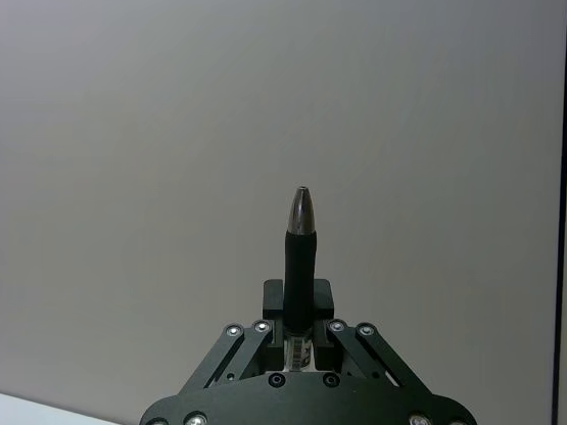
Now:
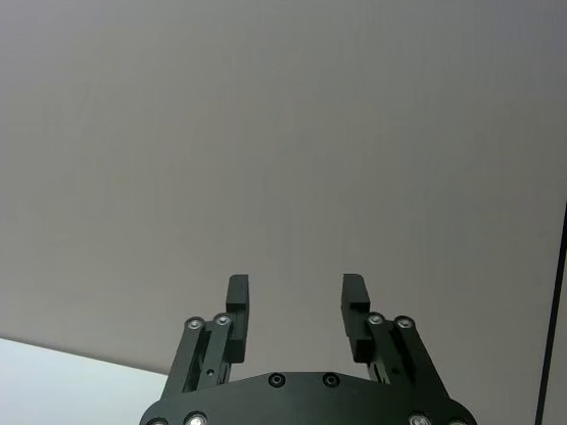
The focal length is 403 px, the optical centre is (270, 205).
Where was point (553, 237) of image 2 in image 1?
[547, 322]
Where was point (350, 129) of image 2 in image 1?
[361, 223]
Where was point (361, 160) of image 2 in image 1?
[371, 250]
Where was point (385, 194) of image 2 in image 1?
[394, 280]
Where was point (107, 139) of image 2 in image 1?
[145, 224]
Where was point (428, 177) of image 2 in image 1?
[431, 266]
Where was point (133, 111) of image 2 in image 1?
[169, 202]
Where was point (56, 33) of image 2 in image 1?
[105, 135]
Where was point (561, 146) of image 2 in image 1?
[547, 243]
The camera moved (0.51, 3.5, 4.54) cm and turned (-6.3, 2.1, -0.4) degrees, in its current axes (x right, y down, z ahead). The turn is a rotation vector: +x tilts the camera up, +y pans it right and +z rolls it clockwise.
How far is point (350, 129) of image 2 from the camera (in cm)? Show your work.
Match in image 1: (361, 223)
Lens distortion: small
With the camera's turn undone = (361, 223) rotated by (6.3, -2.1, 0.4) degrees = (346, 179)
Disparity in y = 179 - 129 = 50 px
Pixels from centre = 179 - 205 = -26 px
Depth = (focal length * move down - pixels from centre * move ahead) / disparity = (403 * 3.5 - (-26) * 4.54) / 50 = (1410.5 - (-118.04)) / 50 = 1528.54 / 50 = 30.6 cm
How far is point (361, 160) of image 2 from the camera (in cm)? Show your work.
Match in image 1: (371, 250)
Lens distortion: small
With the camera's turn undone = (371, 250) rotated by (6.3, -2.1, 0.4) degrees = (355, 206)
Disparity in y = 206 - 160 = 46 px
Pixels from centre = 206 - 205 = 1 px
Depth = (focal length * move down - pixels from centre * move ahead) / disparity = (403 * 3.5 - 1 * 4.54) / 46 = (1410.5 - 4.54) / 46 = 1405.96 / 46 = 30.6 cm
